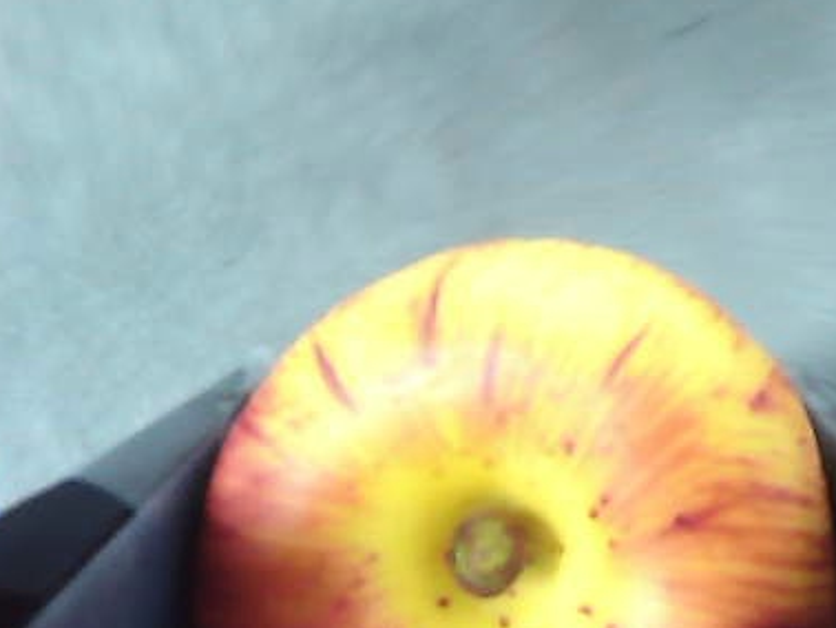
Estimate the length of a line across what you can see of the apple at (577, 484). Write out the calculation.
Real size ≈ 6.1 cm
Edge pixels: (211, 484), (823, 484)
Size in pixels = 823 - 211 = 612 px
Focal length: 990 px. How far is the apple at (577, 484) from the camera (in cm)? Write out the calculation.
Distance from the camera = focal length * real size / size in pixels = 990 * 6.1 / 612 = 9.9 cm
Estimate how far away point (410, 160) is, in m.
0.296
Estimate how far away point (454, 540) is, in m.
0.091
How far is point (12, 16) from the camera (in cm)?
32.5
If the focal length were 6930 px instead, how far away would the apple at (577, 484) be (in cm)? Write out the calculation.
Distance from the camera = focal length * real size / size in pixels = 6930 * 6.1 / 612 = 69.1 cm
